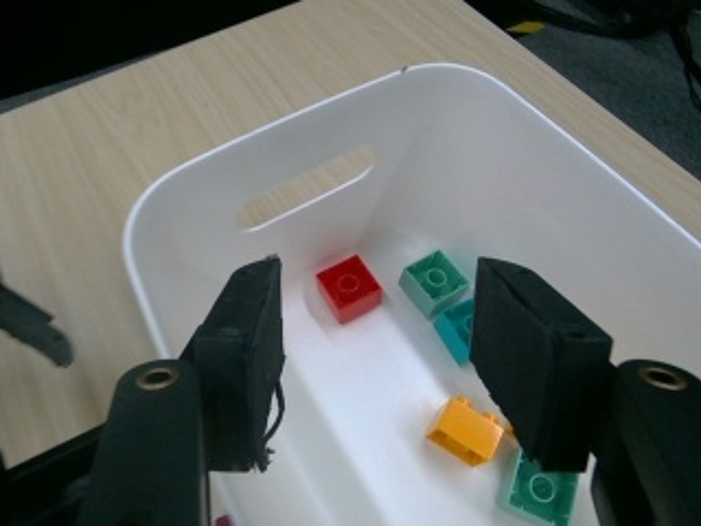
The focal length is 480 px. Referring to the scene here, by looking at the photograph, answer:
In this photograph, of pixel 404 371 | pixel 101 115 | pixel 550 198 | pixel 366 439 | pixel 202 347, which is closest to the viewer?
pixel 202 347

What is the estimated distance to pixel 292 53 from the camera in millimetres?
453

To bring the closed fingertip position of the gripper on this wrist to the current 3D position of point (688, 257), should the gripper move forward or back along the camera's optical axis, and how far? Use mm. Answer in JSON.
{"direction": "forward", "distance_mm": 69}

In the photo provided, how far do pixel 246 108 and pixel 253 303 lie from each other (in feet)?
1.223

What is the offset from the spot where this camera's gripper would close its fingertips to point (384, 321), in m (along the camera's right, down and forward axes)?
(0.017, 0.032, 0.201)

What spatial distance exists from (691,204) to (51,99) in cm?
54.4

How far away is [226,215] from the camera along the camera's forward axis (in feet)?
0.734

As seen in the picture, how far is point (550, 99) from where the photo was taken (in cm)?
43.0

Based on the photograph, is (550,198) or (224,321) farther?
(550,198)

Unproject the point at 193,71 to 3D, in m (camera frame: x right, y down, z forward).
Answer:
(-0.146, -0.179, 0.438)

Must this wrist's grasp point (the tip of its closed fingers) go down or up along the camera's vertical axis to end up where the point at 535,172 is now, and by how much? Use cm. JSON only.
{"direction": "up", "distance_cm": 4.9}

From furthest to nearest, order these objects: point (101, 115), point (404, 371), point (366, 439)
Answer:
1. point (101, 115)
2. point (404, 371)
3. point (366, 439)

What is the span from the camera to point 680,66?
139.4cm

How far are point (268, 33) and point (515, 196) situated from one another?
337mm

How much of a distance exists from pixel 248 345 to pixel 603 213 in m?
0.186

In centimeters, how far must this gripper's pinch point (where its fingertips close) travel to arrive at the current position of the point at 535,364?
4.5

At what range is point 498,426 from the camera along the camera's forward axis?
0.251 metres

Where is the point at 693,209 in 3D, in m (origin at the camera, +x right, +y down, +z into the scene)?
(0.265, -0.042, 0.374)

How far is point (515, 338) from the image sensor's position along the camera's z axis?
0.082 metres

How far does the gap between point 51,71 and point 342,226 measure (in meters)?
0.513

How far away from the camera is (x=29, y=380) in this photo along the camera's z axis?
0.959ft

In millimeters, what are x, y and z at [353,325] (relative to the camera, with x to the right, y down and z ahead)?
(2, 41, 312)

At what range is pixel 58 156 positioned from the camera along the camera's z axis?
0.383 meters

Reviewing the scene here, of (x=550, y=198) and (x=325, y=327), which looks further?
(x=325, y=327)

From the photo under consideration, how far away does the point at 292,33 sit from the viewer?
1.534 feet

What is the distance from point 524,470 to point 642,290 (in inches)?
4.42
